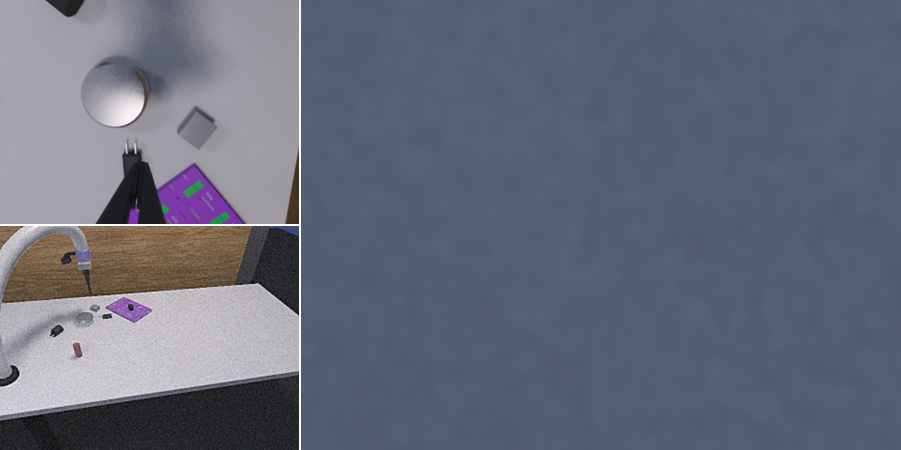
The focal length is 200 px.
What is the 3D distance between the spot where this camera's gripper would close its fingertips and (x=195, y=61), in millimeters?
171

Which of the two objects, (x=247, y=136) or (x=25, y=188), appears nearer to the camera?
(x=247, y=136)

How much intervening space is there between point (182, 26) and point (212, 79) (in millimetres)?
80

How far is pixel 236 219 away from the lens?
11.83 inches

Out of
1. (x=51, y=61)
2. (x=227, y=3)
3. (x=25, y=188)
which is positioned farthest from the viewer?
(x=25, y=188)

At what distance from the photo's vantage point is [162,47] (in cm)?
26.6

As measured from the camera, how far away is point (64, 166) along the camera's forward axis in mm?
308

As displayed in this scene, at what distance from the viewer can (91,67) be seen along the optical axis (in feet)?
0.905

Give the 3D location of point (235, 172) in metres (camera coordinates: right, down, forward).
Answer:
(0.127, 0.089, 0.296)

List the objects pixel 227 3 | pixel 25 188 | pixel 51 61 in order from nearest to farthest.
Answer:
1. pixel 227 3
2. pixel 51 61
3. pixel 25 188

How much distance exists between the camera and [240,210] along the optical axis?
1.011 ft

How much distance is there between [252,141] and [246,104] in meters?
0.056

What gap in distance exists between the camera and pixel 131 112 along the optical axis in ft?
0.820

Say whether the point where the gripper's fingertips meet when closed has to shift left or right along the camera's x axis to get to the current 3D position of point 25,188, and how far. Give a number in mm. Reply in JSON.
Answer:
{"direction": "left", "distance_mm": 192}

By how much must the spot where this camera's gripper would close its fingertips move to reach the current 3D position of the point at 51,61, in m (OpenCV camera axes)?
(-0.129, -0.113, 0.119)

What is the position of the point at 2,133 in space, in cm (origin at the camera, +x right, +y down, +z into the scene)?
(-22.3, 3.2, 30.2)

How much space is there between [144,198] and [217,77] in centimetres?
21.1

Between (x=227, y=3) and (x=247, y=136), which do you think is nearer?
(x=227, y=3)

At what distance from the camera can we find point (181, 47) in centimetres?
26.5

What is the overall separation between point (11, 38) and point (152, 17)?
19.5 centimetres

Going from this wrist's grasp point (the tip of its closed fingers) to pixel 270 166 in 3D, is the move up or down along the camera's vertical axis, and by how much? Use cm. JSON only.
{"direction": "down", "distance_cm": 3.6}

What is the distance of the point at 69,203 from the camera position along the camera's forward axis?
1.052 feet

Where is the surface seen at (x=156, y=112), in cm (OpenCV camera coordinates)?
(1.0, 0.0, 28.4)

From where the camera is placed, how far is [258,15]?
25.3 centimetres

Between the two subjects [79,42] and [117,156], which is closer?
[79,42]

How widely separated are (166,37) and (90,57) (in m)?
0.105

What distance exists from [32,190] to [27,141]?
83mm
